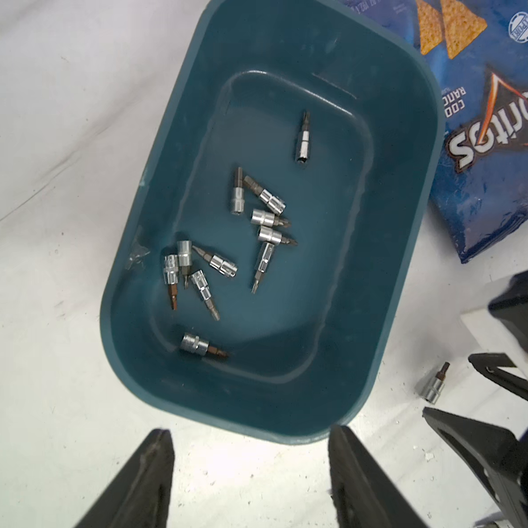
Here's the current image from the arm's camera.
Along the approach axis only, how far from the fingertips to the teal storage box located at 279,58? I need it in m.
0.203 m.
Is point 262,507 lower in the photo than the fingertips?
Yes.
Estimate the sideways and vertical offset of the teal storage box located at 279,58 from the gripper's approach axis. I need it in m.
0.032 m right and 0.117 m up.
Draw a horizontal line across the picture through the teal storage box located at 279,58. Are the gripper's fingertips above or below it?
Below.
